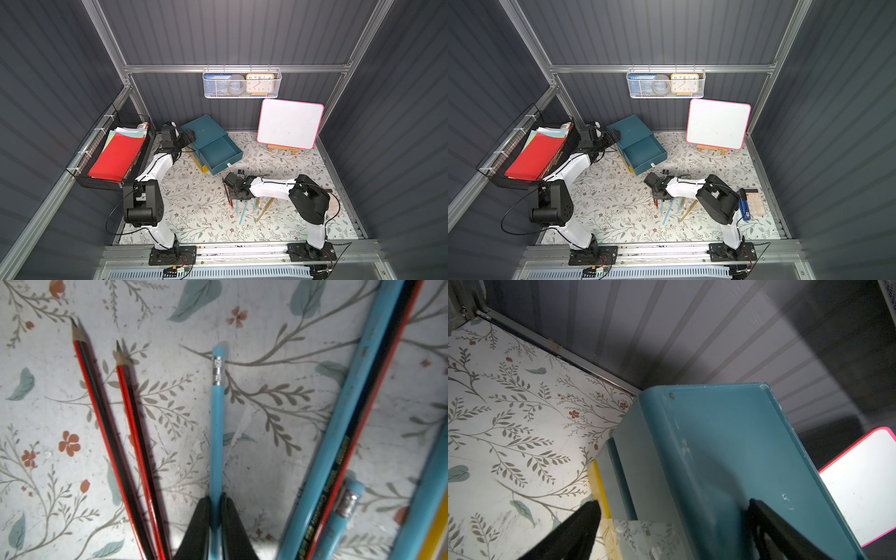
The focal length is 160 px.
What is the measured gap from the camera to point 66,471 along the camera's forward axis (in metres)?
0.109

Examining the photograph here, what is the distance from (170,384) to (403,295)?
121mm

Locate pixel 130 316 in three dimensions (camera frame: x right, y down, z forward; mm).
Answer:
(-52, -57, 94)

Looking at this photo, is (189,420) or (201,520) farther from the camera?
(189,420)

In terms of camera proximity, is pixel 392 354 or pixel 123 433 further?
pixel 123 433

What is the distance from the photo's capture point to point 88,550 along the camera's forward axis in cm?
11.3

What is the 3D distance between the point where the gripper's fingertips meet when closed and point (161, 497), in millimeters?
37

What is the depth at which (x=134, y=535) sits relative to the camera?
10.7 centimetres

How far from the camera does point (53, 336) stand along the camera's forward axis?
10.2 centimetres

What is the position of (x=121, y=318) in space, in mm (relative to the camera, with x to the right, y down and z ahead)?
(-58, -55, 95)

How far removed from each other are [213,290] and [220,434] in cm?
7.5

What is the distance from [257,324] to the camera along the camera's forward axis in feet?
0.281

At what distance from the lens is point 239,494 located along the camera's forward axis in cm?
9.5

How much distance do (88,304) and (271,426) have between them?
131 mm

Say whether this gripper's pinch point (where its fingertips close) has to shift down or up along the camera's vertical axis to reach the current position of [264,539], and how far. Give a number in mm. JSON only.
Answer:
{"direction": "down", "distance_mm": 19}

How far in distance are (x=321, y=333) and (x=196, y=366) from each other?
68 millimetres

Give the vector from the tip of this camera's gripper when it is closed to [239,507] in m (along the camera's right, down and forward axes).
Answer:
(0.013, 0.001, 0.000)

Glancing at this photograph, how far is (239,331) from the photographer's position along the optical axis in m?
0.087

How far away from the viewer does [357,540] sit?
0.089 metres

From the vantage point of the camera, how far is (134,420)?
9.3cm

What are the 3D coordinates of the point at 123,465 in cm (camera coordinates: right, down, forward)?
(-6.0, 2.9, 9.9)

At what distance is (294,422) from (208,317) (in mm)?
74

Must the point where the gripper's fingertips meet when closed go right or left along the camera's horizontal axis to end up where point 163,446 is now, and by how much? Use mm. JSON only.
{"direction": "left", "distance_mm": 35}

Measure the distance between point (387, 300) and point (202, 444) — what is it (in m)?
0.113

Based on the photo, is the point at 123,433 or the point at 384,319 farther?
the point at 123,433
